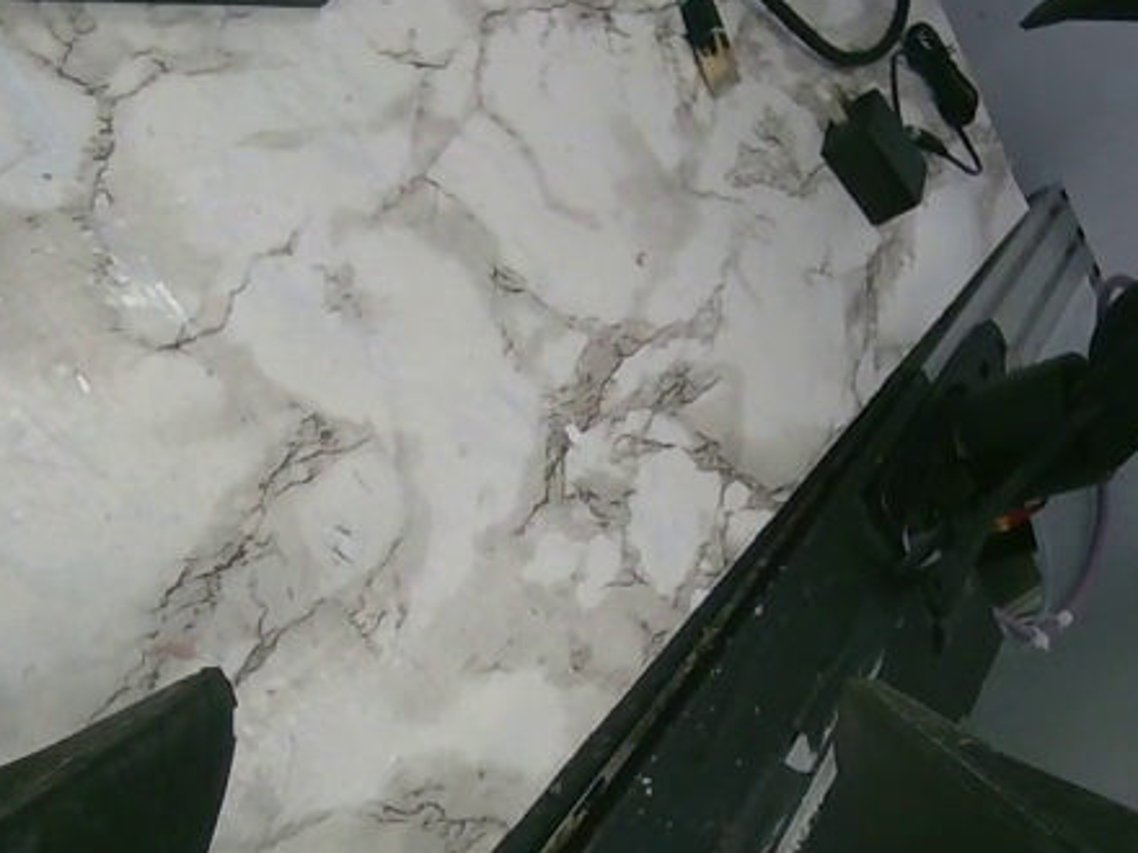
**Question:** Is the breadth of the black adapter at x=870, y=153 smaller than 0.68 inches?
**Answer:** no

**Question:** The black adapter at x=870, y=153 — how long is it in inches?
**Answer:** 2.1 inches

